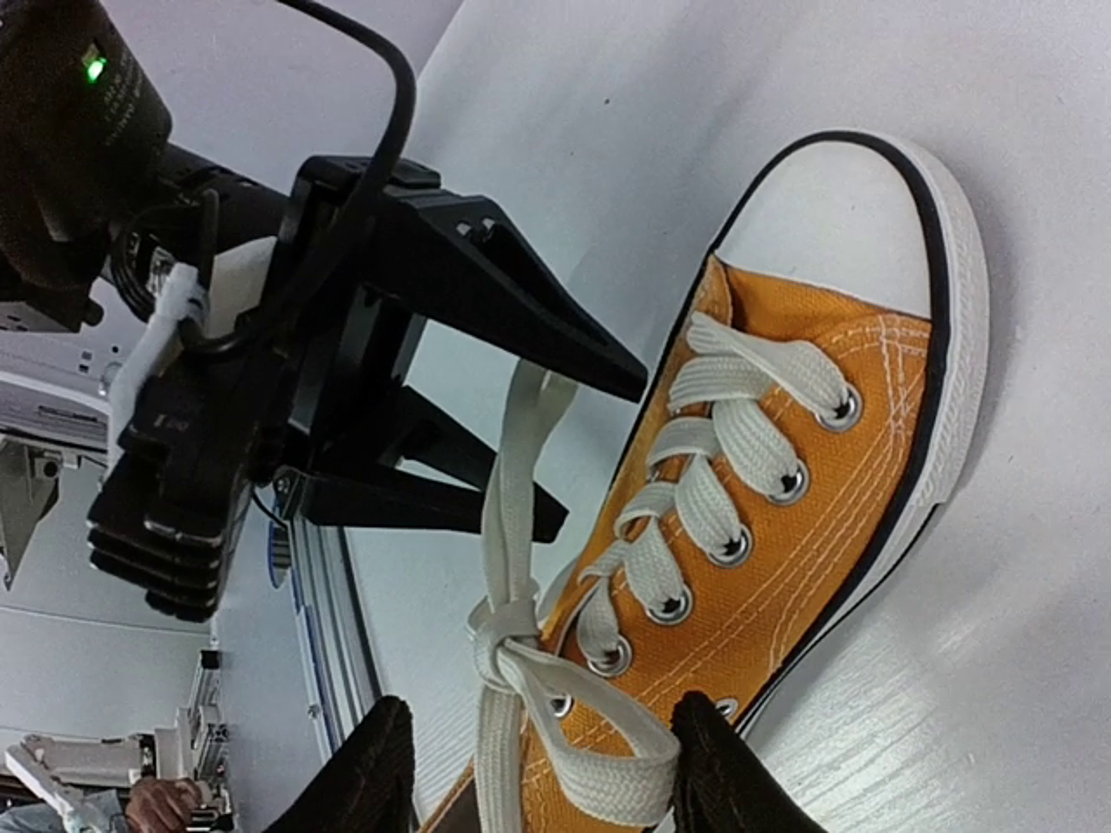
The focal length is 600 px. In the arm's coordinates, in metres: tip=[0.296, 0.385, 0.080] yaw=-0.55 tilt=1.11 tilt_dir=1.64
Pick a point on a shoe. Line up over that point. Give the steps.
Shoe: pixel (795, 450)
Going straight down, the gripper lands at: (564, 715)
Offset right in the image ≈ 0.032 m
Offset up in the image ≈ 0.045 m
Image right, in the arm's axes = (cos(yaw), sin(yaw)) = (cos(-0.55), sin(-0.55)) = (0.853, -0.523)
Image up, in the arm's axes = (-sin(yaw), cos(yaw)) = (0.523, 0.853)
Move = offset right · image right + offset up · image up = 0.032 · (0.853, -0.523) + 0.045 · (0.523, 0.853) = (0.051, 0.022) m
Target = tip + move = (0.296, 0.385) + (0.051, 0.022) = (0.347, 0.407) m
Distance to move = √(0.051² + 0.022²) = 0.056 m
Lined up already (within 0.02 m)? 0.056 ≥ 0.02, so no
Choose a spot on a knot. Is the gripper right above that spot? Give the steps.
Knot: pixel (514, 620)
Going straight down, the gripper lands at: (564, 715)
Offset right in the image ≈ -0.025 m
Offset up in the image ≈ 0.018 m
Image right, in the arm's axes = (cos(yaw), sin(yaw)) = (cos(-0.55), sin(-0.55)) = (0.853, -0.523)
Image up, in the arm's axes = (-sin(yaw), cos(yaw)) = (0.523, 0.853)
Move = offset right · image right + offset up · image up = -0.025 · (0.853, -0.523) + 0.018 · (0.523, 0.853) = (-0.012, 0.028) m
Target = tip + move = (0.296, 0.385) + (-0.012, 0.028) = (0.284, 0.413) m
Distance to move = √((-0.012)² + 0.028²) = 0.030 m
Lined up (within 0.02 m)? 0.030 ≥ 0.02, so no
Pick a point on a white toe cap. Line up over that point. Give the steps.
White toe cap: pixel (830, 221)
Going straight down, the gripper lands at: (564, 715)
Offset right in the image ≈ 0.050 m
Offset up in the image ≈ 0.091 m
Image right, in the arm's axes = (cos(yaw), sin(yaw)) = (cos(-0.55), sin(-0.55)) = (0.853, -0.523)
Image up, in the arm's axes = (-sin(yaw), cos(yaw)) = (0.523, 0.853)
Move = offset right · image right + offset up · image up = 0.050 · (0.853, -0.523) + 0.091 · (0.523, 0.853) = (0.090, 0.051) m
Target = tip + move = (0.296, 0.385) + (0.090, 0.051) = (0.386, 0.436) m
Distance to move = √(0.090² + 0.051²) = 0.103 m
Lined up already (within 0.02 m)? 0.103 ≥ 0.02, so no
